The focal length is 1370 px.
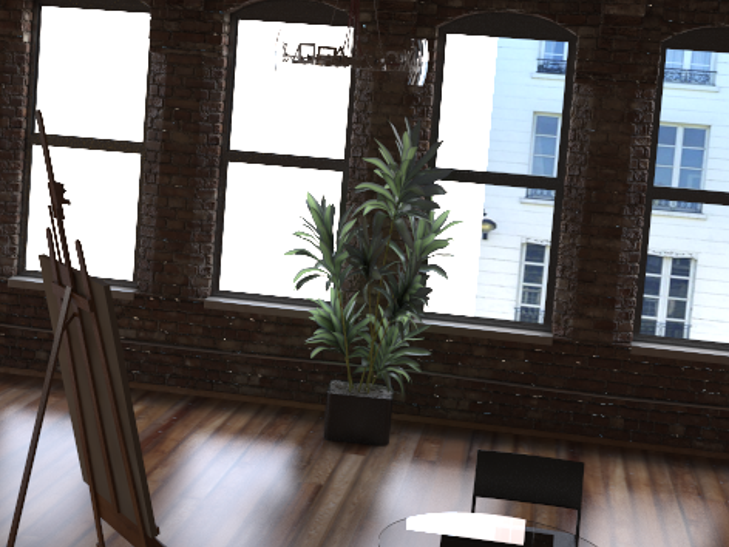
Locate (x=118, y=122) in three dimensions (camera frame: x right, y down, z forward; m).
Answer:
(-1.78, -1.08, 9.74)

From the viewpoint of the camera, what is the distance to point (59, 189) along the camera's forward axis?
4846mm

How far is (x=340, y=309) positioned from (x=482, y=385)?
3.90 feet

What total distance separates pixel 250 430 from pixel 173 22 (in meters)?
2.84

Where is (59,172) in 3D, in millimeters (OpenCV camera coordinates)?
(-2219, -734, 9828)

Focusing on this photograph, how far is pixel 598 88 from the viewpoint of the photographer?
29.8 feet

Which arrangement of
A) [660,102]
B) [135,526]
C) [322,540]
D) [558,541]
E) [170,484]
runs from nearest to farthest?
[558,541] < [135,526] < [322,540] < [170,484] < [660,102]

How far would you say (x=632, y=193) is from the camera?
917 centimetres

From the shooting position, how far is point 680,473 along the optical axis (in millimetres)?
8829

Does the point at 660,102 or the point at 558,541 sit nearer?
the point at 558,541

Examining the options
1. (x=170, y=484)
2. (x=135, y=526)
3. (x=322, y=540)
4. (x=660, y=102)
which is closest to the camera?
(x=135, y=526)

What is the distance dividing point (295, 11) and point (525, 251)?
2.30m

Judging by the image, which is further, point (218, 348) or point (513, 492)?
point (218, 348)

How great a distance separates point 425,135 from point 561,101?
95 cm

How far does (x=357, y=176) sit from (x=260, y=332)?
4.24ft

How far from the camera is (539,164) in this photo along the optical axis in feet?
30.8

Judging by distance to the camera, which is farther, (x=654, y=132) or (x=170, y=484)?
(x=654, y=132)

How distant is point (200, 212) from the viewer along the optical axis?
9.58 m

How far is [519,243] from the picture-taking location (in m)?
9.45

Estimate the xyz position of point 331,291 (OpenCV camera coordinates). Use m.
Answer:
(-0.22, 0.12, 9.19)

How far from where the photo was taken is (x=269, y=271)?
9.71 meters

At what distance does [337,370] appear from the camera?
957cm

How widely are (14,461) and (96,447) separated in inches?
109
